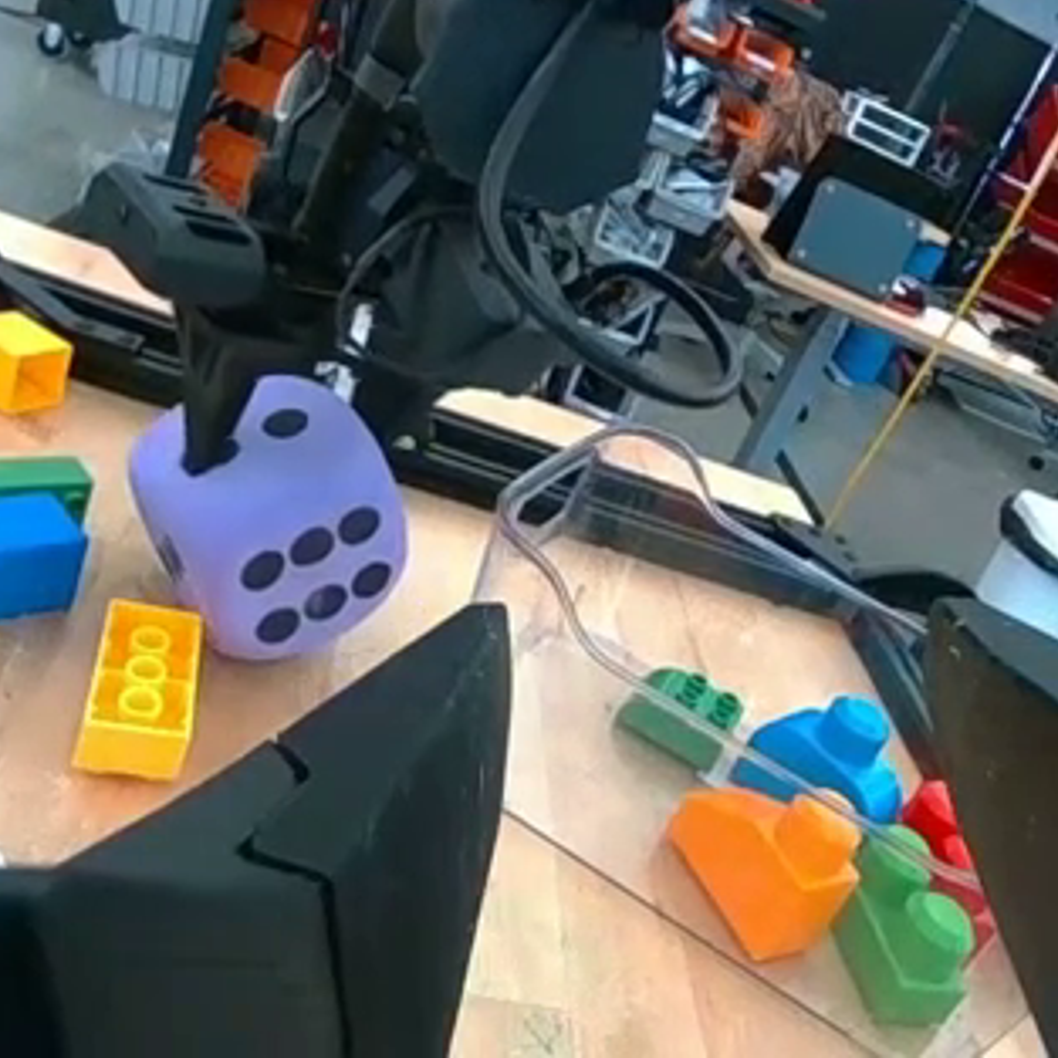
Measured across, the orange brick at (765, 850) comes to 6 centimeters.
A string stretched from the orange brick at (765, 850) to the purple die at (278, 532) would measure 21 centimeters.
